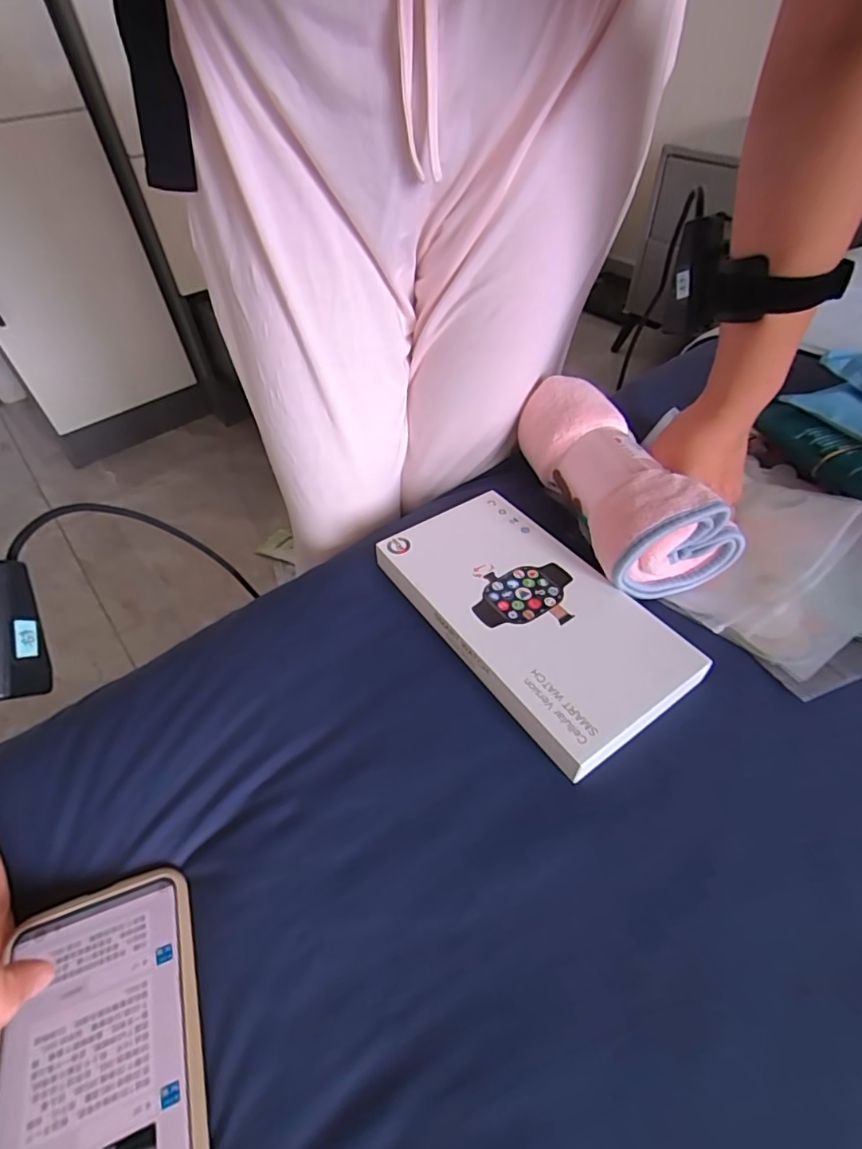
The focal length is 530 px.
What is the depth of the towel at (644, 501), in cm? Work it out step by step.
Endpoints: (525, 403), (718, 575)
True size: about 19.2 cm
Apparent size = sqrt((718 - 525)^2 + (575 - 403)^2) = 259 px
Depth = focal length * true size / apparent size = 530 * 19.2 / 259 = 39.3 cm
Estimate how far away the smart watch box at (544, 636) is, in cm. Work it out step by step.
Endpoints: (446, 510), (644, 730)
True size: about 20.3 cm
Apparent size = sqrt((644 - 446)^2 + (730 - 510)^2) = 296 px
Depth = focal length * true size / apparent size = 530 * 20.3 / 296 = 36.3 cm
